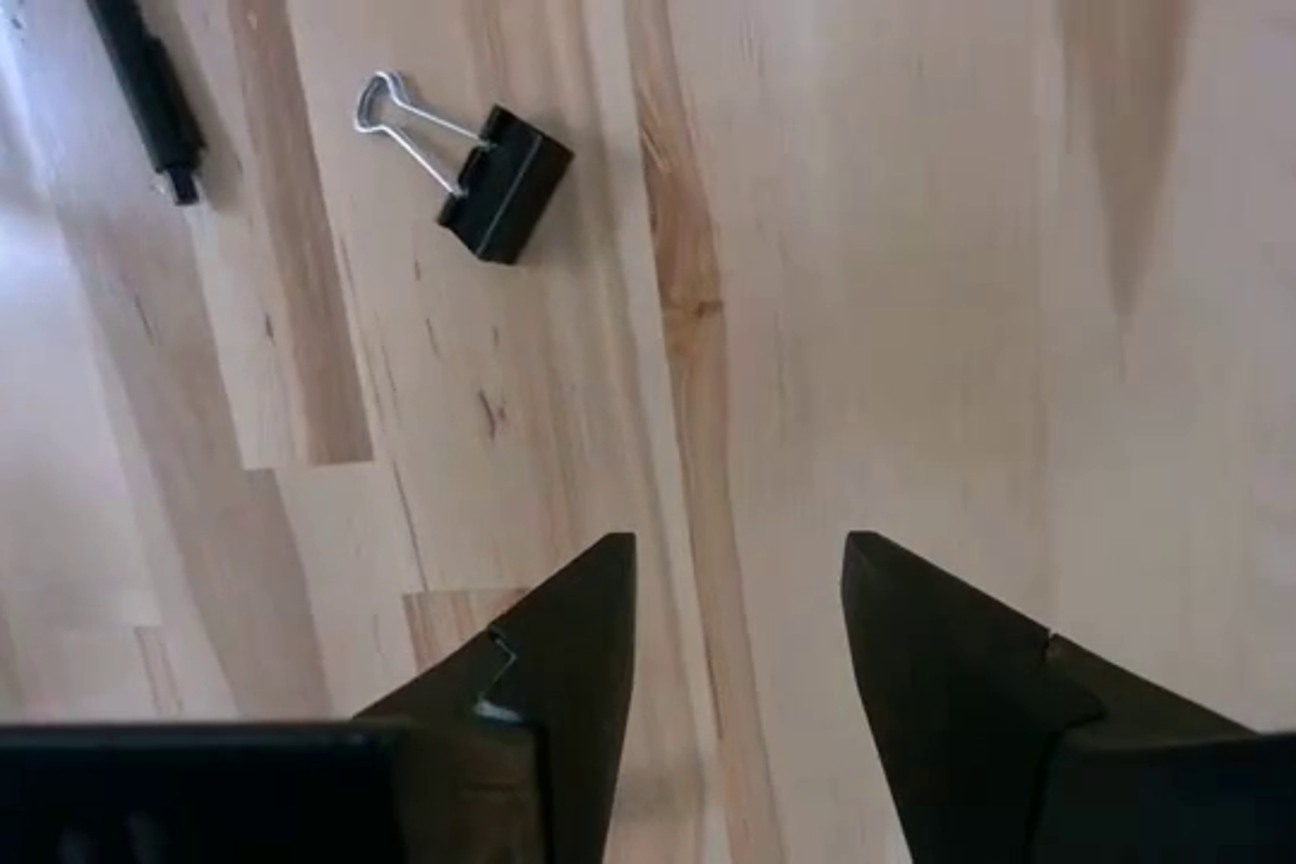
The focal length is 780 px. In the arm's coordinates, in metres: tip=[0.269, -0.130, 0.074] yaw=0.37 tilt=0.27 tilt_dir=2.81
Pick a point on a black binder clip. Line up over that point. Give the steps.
Black binder clip: at (517, 164)
Spot straight below the gripper: (801, 454)
Offset right in the image ≈ -0.067 m
Offset up in the image ≈ 0.070 m
Image right, in the arm's axes = (cos(yaw), sin(yaw)) = (cos(0.37), sin(0.37)) = (0.932, 0.362)
Image up, in the arm's axes = (-sin(yaw), cos(yaw)) = (-0.362, 0.932)
Move = offset right * image right + offset up * image up = -0.067 * (0.932, 0.362) + 0.070 * (-0.362, 0.932) = (-0.088, 0.041) m
Goal = tip + move = (0.269, -0.130) + (-0.088, 0.041) = (0.181, -0.089) m
Length of the move = sqrt((-0.088)^2 + 0.041^2) = 0.097 m
Lined up before the move (within 0.02 m)? 0.097 >= 0.02, so no
